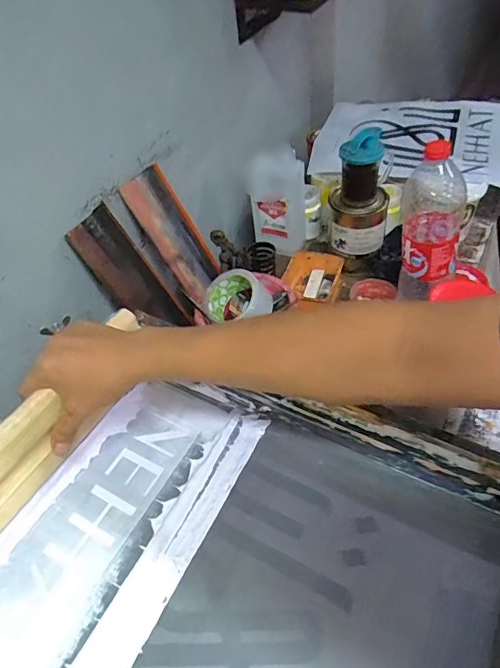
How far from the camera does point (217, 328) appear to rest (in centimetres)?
38.1

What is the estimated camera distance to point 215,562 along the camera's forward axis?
1.445 feet

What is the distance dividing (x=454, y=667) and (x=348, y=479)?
173 mm

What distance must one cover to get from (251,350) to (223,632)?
24.9cm

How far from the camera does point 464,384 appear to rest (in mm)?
296

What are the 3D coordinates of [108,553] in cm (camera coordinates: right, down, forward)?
(-13.7, 21.1, 45.1)

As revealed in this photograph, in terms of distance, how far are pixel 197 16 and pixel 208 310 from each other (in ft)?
1.916

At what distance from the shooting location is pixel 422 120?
1.009 meters

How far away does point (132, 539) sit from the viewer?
45.9 centimetres

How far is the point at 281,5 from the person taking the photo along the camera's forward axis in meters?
0.830

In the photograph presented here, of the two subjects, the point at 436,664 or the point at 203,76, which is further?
the point at 203,76

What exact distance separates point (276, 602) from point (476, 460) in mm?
227

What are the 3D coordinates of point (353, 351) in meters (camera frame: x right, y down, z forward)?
(0.074, 0.012, 0.333)

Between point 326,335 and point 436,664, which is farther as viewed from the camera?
point 436,664

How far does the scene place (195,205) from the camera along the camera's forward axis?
3.438ft

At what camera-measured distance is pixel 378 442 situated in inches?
18.57

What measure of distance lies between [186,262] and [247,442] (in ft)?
1.295

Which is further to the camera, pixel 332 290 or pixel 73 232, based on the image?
pixel 332 290

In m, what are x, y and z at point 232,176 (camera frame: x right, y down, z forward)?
(-0.043, -0.393, 1.168)

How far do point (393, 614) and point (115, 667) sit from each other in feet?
0.780

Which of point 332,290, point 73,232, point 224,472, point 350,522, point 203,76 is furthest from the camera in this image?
point 203,76

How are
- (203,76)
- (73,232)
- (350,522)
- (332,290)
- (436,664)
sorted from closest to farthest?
(436,664) → (350,522) → (73,232) → (332,290) → (203,76)

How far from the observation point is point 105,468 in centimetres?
51.3
